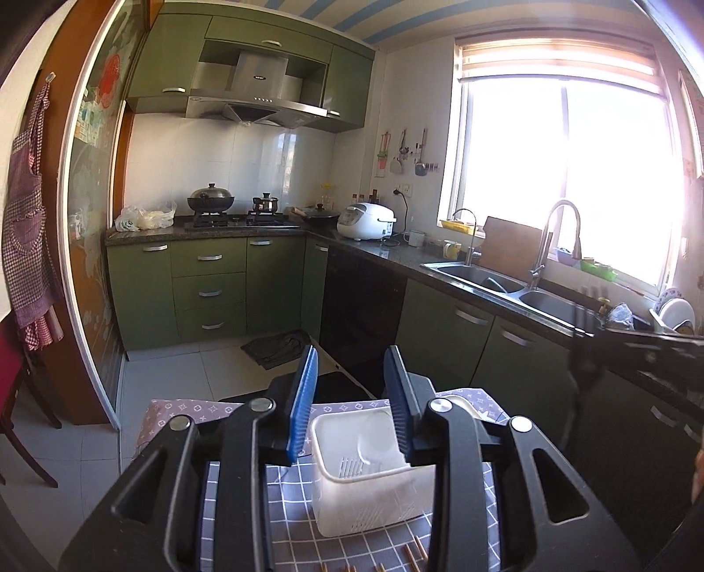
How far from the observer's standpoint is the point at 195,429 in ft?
0.214

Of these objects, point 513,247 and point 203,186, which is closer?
point 513,247

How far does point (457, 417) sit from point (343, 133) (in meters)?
2.423

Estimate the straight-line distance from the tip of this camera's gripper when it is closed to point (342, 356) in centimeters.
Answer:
146.9

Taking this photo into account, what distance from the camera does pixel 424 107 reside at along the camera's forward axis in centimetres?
147.7

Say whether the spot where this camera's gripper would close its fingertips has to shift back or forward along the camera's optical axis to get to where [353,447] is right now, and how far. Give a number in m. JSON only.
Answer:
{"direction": "forward", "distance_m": 0.068}

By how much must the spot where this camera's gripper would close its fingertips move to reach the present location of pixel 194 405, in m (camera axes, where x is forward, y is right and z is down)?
(0.216, -0.244, 0.149)

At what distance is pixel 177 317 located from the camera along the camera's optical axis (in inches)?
54.91

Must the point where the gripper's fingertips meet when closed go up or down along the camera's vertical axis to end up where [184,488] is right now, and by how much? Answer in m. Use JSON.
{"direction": "down", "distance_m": 0.016}

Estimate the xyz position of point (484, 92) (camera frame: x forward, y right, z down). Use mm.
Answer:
(1212, 845, -1233)

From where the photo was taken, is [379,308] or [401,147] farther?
[401,147]

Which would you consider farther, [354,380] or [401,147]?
[401,147]

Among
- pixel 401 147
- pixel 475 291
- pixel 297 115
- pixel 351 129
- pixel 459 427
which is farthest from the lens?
pixel 351 129

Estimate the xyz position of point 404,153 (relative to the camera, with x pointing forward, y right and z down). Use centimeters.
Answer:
(167.8, 37.7, -92.6)

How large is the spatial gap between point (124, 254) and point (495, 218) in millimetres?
2007

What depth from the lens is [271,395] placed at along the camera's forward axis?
0.087 metres

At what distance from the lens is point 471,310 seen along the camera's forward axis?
0.838 metres

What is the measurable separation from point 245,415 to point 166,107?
2.021m

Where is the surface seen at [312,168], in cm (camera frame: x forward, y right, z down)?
(213.7, -32.0, -101.9)

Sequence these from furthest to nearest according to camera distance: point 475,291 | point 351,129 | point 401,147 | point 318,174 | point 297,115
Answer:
point 318,174
point 351,129
point 401,147
point 297,115
point 475,291

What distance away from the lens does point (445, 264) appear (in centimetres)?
118.3

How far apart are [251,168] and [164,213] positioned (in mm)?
785

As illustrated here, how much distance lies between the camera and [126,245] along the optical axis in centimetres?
107.3

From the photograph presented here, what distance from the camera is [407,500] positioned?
183 millimetres

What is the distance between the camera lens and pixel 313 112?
4.907 ft

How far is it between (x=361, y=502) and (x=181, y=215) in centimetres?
206.4

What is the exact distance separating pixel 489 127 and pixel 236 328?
2044 millimetres
